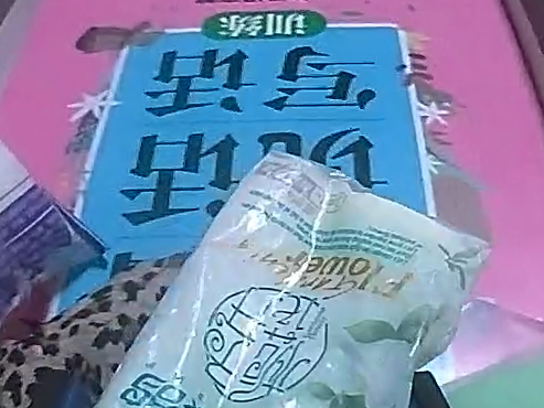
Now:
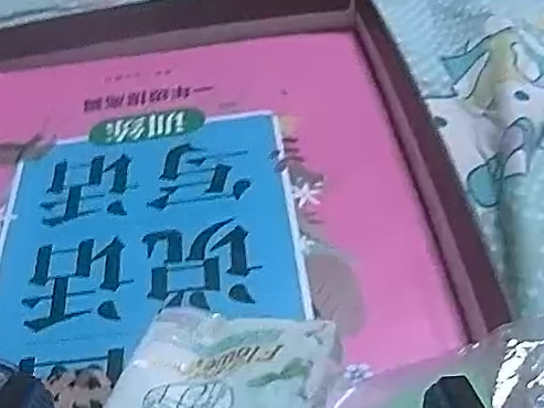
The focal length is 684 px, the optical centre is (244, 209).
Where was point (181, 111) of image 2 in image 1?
[302, 14]
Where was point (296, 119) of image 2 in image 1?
[424, 36]
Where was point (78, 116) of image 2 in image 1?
[190, 6]
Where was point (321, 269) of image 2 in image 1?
[449, 192]
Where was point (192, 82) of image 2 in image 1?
out of view
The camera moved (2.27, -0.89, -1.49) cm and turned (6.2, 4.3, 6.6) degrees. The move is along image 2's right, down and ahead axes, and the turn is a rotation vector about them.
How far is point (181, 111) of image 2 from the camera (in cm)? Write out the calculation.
Match in image 1: (302, 14)
Lens distortion: too large to triangulate
Depth ≈ 29.5 cm
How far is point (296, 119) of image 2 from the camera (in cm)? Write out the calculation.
Match in image 1: (424, 36)
Lens distortion: too large to triangulate
Depth ≈ 28.3 cm
